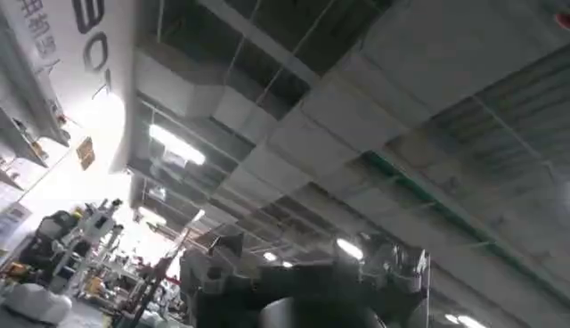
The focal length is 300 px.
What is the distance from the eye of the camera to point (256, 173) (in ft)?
19.95

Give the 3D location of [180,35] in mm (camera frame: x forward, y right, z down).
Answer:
(4835, -1788, -2217)

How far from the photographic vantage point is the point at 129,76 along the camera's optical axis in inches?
197.78

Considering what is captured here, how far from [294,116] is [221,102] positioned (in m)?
1.91

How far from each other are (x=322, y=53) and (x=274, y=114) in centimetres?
140.6

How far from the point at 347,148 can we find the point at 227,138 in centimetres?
306.2

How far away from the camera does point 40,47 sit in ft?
8.79

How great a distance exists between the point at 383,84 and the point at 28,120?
3.62 meters

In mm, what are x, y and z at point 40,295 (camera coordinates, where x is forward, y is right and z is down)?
(3408, -2896, 1462)

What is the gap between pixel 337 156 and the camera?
169.14 inches

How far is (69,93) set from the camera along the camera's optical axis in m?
3.57

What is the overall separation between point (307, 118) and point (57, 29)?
9.058ft

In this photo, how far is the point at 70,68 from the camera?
10.814 ft

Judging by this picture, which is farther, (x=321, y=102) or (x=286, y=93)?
(x=286, y=93)

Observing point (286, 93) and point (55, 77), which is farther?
point (286, 93)

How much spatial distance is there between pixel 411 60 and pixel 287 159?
2.79 metres

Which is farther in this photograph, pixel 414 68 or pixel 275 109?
pixel 275 109

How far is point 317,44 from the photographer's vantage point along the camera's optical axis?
13.071ft

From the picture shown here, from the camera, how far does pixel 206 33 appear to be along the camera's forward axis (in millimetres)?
4700

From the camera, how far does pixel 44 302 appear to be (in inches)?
133.73

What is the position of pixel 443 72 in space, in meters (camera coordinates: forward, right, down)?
(2.569, 1.364, -0.851)
